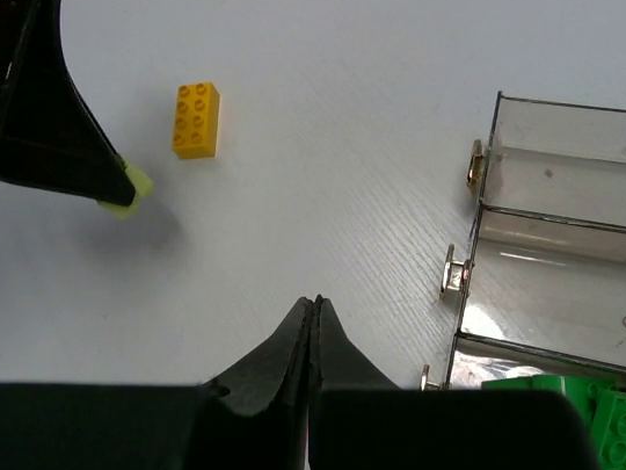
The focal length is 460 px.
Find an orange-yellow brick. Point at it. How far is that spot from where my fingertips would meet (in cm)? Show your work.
Where the fingertips would meet: at (314, 309), depth ≈ 14.9 cm
Orange-yellow brick: at (198, 101), depth ≈ 39.0 cm
Ahead = object depth - fingertip depth = 39.0 - 14.9 = 24.1 cm
Right of the fingertips ≈ -11.1 cm
Down from the fingertips ≈ -15.2 cm
Straight-line distance = √(ahead² + right² + down²) = √(24.1² + (-11.1)² + (-15.2)²) = 30.6 cm
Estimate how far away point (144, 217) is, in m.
0.394
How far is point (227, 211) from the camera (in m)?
0.379
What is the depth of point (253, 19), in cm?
43.1
